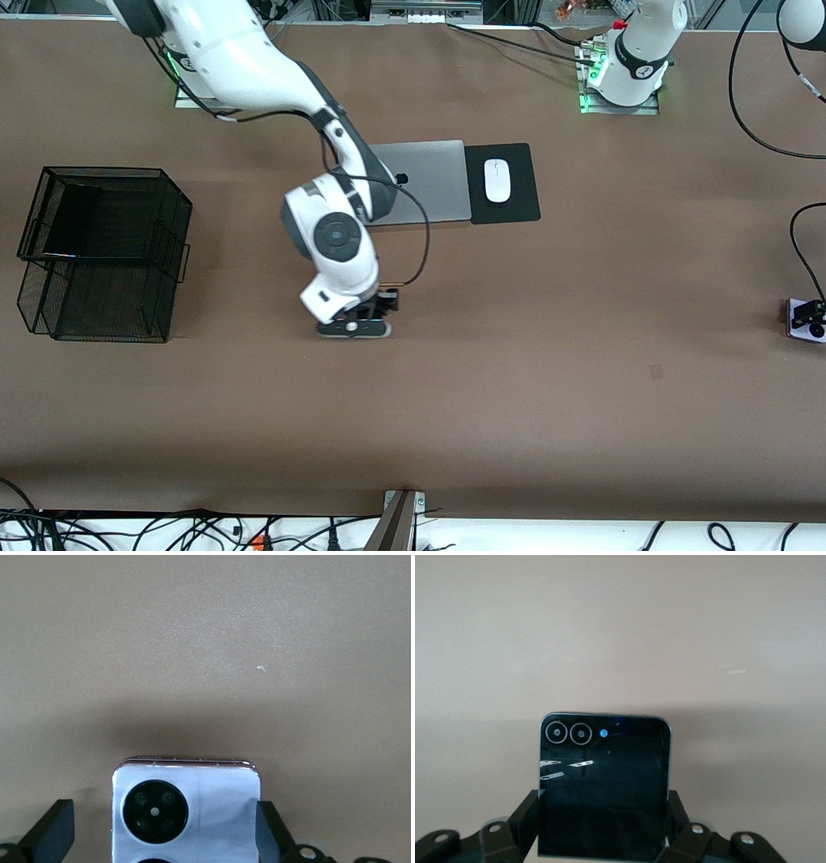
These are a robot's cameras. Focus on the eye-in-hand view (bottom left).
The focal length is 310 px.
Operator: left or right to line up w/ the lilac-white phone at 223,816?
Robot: right
